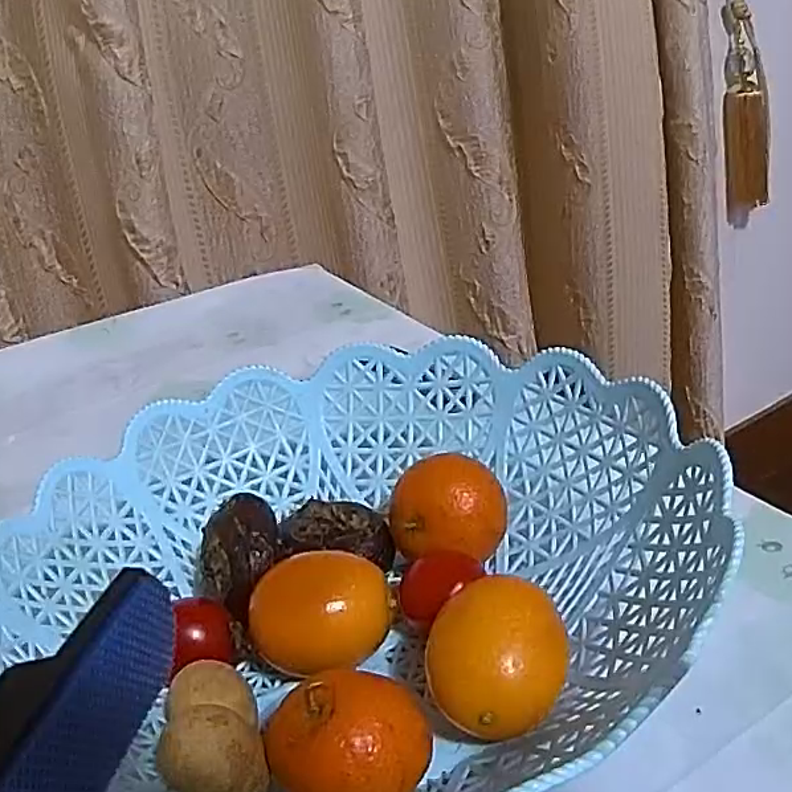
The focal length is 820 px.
After turning the image a quarter turn counterclockwise, would the dark fruit @ column 327, row 523 sit above or below the orange @ column 497, row 643?
A. below B. above

A

Sweeping across the image from its right edge, which of the orange @ column 497, row 643 or the dark fruit @ column 327, row 523 would the gripper draw level with first?
A. the orange B. the dark fruit

A

